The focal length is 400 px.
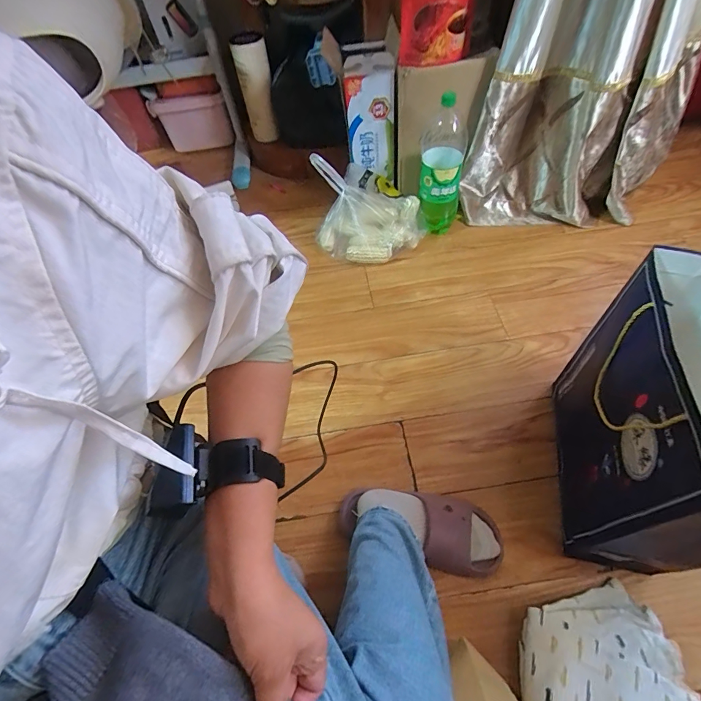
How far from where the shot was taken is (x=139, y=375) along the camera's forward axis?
23.0 cm

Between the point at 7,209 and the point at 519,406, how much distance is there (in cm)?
79.7

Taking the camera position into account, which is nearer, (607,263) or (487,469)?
(487,469)

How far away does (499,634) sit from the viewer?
1.894ft

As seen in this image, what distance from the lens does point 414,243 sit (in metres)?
1.018

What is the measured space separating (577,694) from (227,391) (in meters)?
0.572

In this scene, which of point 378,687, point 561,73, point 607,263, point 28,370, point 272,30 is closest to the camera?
point 28,370

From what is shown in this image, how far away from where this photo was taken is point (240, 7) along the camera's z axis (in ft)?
3.566

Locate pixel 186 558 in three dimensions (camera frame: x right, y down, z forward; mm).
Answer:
(-144, 183, 347)

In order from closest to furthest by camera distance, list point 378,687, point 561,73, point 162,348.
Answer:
1. point 162,348
2. point 378,687
3. point 561,73

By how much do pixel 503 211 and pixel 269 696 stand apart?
1115 millimetres

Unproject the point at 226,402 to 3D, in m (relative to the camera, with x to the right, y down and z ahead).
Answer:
(-0.105, 0.044, 0.334)

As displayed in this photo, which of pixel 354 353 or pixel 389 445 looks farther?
pixel 354 353

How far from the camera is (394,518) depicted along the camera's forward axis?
0.587 metres

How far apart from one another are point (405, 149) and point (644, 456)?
849 mm

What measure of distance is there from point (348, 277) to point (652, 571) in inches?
32.10

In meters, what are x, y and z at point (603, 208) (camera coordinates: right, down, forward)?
(0.668, -0.375, 1.045)

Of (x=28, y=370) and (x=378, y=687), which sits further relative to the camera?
(x=378, y=687)

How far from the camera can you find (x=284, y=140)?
1268 mm

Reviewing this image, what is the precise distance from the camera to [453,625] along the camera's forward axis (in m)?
0.590

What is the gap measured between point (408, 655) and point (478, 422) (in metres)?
0.463

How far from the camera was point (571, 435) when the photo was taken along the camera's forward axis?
68.6 centimetres
